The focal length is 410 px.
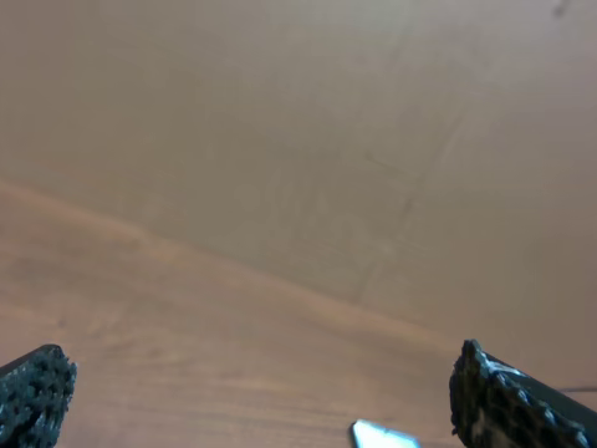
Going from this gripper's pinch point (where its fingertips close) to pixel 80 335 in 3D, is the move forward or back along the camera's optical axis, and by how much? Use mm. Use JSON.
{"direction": "forward", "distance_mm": 263}

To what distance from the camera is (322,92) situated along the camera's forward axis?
58.2 cm

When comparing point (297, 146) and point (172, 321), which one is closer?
point (172, 321)

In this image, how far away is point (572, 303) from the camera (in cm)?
77.4

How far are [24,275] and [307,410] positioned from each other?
0.322 meters

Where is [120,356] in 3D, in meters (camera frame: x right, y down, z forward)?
(-0.164, 0.122, 0.359)

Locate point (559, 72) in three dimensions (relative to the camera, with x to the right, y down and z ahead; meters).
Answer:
(0.380, -0.221, 0.618)

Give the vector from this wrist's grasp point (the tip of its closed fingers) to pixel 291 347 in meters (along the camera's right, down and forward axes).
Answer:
(-0.001, 0.118, 0.400)

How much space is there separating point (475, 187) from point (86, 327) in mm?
588

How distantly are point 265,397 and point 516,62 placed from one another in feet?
1.875

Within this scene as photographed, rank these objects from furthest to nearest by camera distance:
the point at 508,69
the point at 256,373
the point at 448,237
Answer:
the point at 448,237
the point at 508,69
the point at 256,373

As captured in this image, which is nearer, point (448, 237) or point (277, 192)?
point (277, 192)

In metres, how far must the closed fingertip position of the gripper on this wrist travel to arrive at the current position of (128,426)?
0.270

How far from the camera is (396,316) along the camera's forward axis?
28.60 inches

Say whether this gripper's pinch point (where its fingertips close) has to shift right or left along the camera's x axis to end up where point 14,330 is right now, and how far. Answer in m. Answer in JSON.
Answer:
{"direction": "left", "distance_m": 0.238}

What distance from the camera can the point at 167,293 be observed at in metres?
0.481

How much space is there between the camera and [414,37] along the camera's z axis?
57.4 centimetres

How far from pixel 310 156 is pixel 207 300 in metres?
0.261

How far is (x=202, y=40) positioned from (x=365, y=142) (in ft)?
0.895

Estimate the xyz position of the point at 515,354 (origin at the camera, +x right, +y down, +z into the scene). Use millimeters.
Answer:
(413, 249, 800)

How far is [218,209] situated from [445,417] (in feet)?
1.364

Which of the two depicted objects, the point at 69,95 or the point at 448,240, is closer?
the point at 69,95

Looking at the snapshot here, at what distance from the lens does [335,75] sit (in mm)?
576

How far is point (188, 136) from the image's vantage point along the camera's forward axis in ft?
1.886

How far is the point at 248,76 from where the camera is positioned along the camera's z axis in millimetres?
560

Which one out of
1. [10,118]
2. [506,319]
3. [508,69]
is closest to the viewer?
[10,118]

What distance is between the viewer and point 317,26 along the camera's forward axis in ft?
1.808
